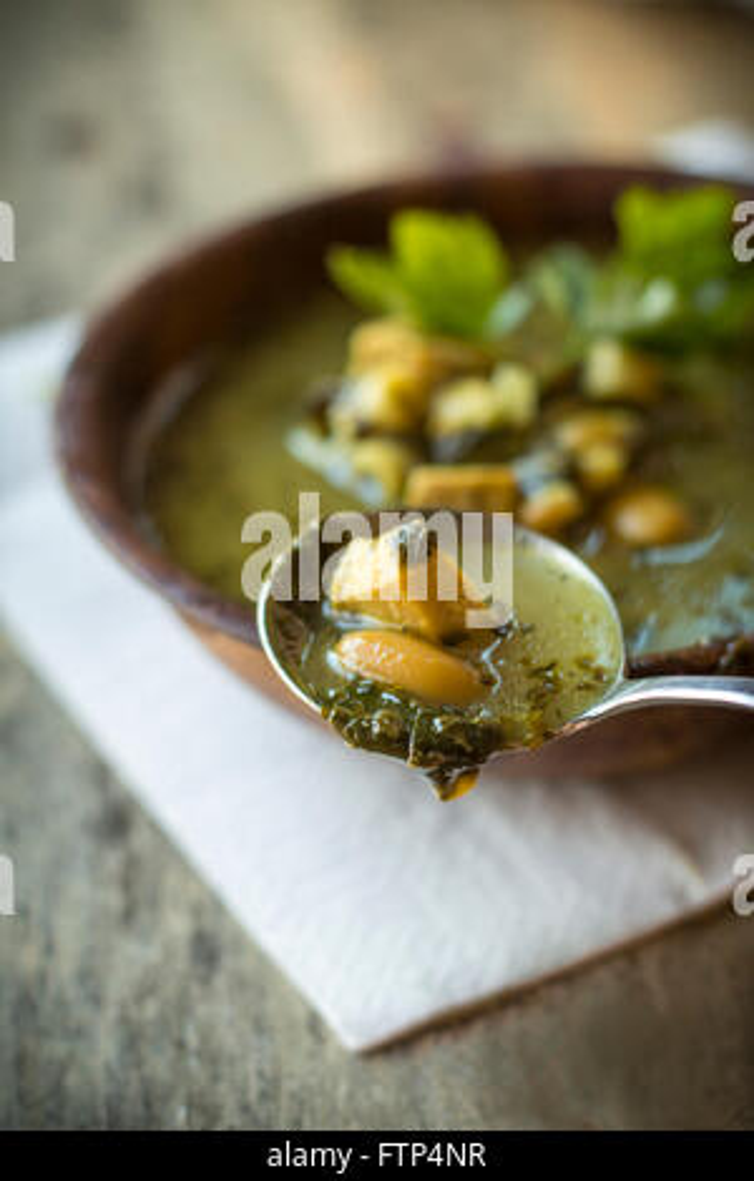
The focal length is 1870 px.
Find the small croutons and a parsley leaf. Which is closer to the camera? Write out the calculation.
Small croutons: pixel (403, 584), depth ≈ 32.5 cm
Parsley leaf: pixel (428, 272), depth ≈ 43.6 cm
Depths: 32.5 < 43.6
Closer to the camera: small croutons
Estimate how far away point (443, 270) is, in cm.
43.7
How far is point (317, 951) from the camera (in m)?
0.361
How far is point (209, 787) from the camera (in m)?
0.395
